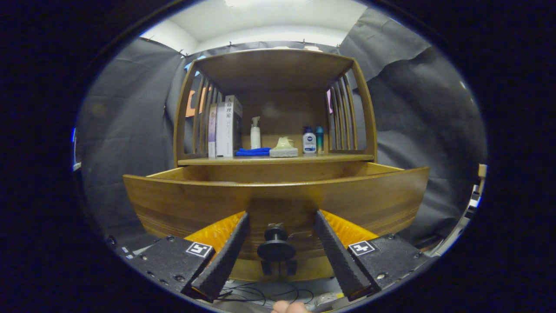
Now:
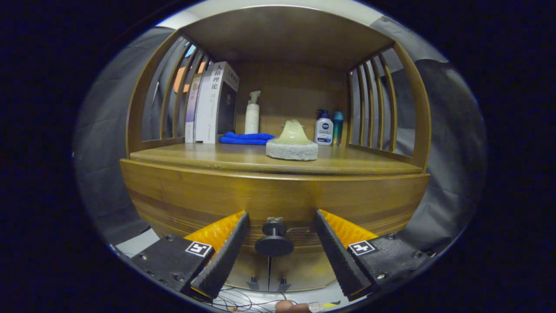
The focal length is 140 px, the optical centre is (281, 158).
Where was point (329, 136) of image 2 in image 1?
[313, 146]
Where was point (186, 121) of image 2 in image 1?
[209, 141]
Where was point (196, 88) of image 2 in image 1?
[214, 116]
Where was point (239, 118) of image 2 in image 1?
[245, 138]
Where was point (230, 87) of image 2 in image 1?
[238, 115]
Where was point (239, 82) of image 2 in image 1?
[242, 109]
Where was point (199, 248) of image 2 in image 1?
on the gripper
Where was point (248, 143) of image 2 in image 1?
[256, 154]
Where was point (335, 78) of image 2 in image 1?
[315, 99]
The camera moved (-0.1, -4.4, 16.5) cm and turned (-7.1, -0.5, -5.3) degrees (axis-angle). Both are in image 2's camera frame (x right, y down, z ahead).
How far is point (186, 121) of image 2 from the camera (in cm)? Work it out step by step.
Match in image 1: (209, 141)
Lens distortion: too large to triangulate
Depth by eye ≈ 31.3 cm
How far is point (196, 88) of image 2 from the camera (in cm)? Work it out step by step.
Match in image 1: (214, 116)
Lens distortion: too large to triangulate
Depth by eye ≈ 29.1 cm
